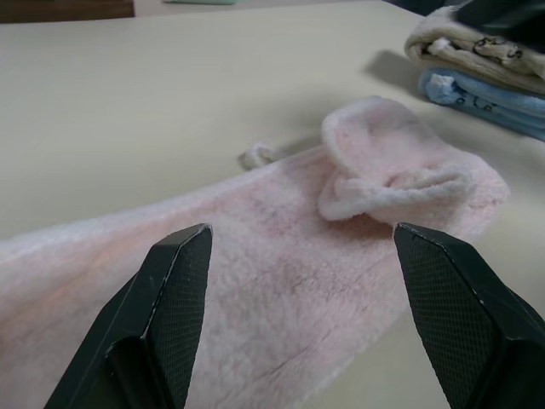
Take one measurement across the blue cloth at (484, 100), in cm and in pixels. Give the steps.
True span ≈ 3.3 cm
Opposite edges: (480, 116), (490, 84)
Span in the image = √((490 - 480)² + (116 - 84)²) = 34 px
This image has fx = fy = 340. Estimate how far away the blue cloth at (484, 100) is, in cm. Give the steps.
Depth = focal length · true span / span in the image = 340 · 3.3 / 34 = 33.0 cm
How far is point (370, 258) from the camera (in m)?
0.171
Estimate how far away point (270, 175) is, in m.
0.203
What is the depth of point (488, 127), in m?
0.341
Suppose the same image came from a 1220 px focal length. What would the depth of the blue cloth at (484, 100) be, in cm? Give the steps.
Depth = focal length · true span / span in the image = 1220 · 3.3 / 34 = 118.4 cm
